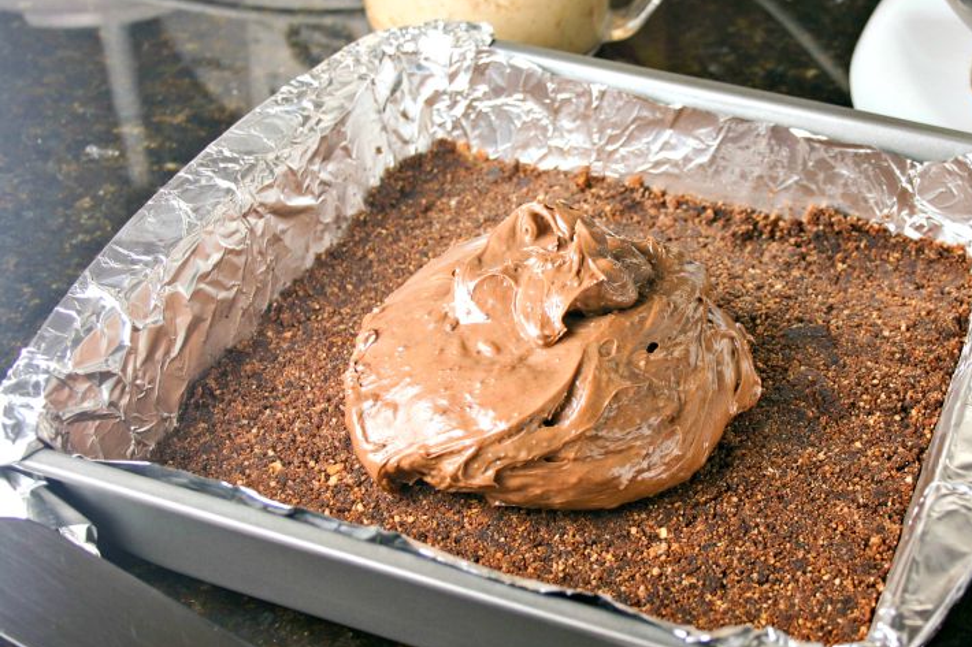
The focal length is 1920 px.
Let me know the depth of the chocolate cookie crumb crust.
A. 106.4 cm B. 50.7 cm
B
